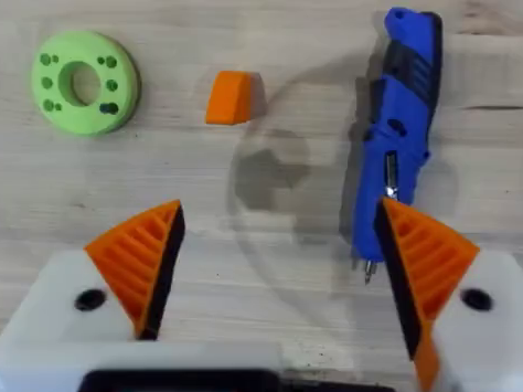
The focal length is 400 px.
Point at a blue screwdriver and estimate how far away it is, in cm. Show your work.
Location: (402, 110)
Edges: (366, 131), (427, 141)
Apparent span = sqrt((427 - 366)^2 + (141 - 131)^2) = 62 px
Actual span: about 4.8 cm
Depth = focal length * actual span / apparent span = 400 * 4.8 / 62 = 31.0 cm
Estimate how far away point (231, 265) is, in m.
0.391
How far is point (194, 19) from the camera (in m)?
0.347
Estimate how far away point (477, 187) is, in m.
0.358
